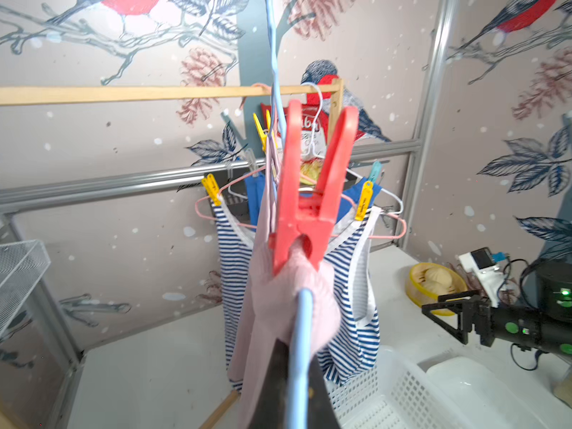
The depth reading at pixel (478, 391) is 21.5 inches.
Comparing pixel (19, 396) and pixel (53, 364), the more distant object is pixel (53, 364).
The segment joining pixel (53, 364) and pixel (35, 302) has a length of 6.4 inches.
